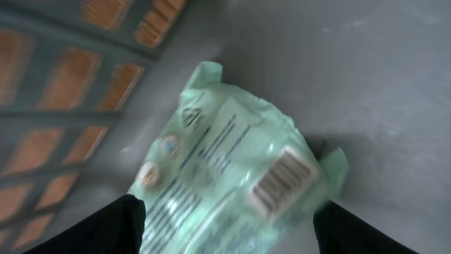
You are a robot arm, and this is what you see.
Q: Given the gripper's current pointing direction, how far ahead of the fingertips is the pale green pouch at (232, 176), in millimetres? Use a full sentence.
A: The axial distance from the jaws to the pale green pouch at (232, 176) is 6 millimetres.
